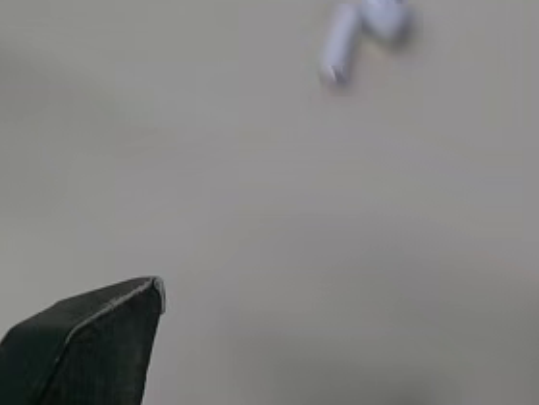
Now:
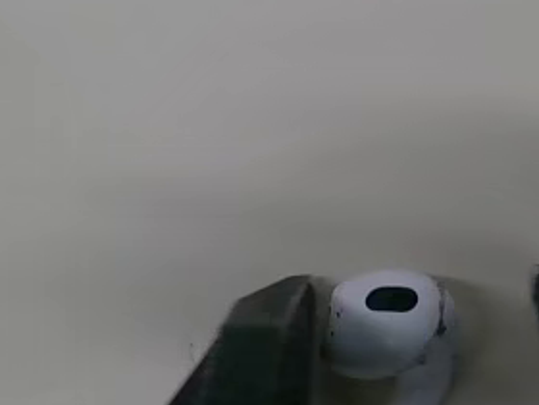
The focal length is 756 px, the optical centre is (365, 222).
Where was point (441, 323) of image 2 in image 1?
out of view
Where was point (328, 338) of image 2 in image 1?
out of view
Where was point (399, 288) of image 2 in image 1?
out of view
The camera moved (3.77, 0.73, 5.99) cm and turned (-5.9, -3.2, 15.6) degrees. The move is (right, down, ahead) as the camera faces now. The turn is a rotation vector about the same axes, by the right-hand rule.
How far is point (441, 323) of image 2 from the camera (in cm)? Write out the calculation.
In image 1: out of view, so can't triangulate
Depth ≈ 9.7 cm
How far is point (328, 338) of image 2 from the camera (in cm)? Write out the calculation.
In image 1: out of view, so can't triangulate
Depth ≈ 9.7 cm
